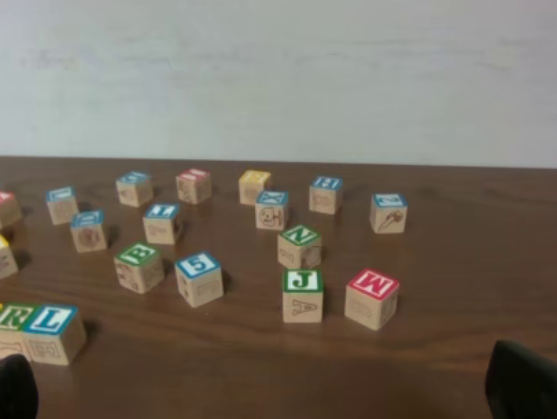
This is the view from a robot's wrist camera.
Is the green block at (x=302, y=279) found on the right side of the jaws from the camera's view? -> yes
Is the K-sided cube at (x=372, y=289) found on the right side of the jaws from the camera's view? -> yes
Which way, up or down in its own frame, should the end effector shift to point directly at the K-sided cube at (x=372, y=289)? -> In the gripper's frame, the vertical direction toward the K-sided cube at (x=372, y=289) is down.
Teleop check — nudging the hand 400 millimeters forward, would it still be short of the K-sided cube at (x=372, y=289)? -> no
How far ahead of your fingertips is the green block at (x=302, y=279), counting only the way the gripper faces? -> The along-axis distance from the fingertips to the green block at (x=302, y=279) works out to 23 centimeters.
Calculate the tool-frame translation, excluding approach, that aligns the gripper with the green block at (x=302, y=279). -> Aligning the claw with the green block at (x=302, y=279) in the gripper's frame takes 4 centimeters to the right and 11 centimeters down.
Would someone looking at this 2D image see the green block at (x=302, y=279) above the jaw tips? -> Yes.
